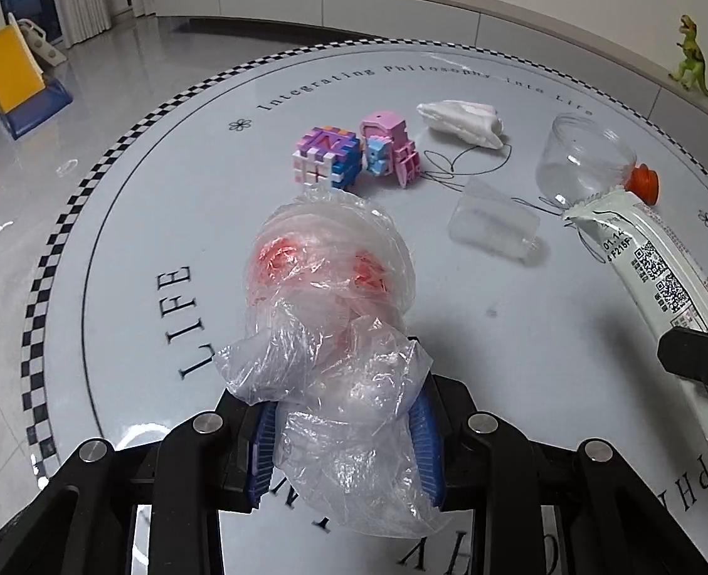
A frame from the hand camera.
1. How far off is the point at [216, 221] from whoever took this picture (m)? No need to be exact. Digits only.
0.27
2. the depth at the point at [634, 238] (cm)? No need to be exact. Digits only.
12
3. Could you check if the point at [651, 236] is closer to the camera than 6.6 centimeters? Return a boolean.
false
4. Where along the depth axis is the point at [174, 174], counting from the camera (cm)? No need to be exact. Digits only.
30
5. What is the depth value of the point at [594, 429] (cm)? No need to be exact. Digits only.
18
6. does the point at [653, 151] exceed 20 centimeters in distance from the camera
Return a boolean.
true
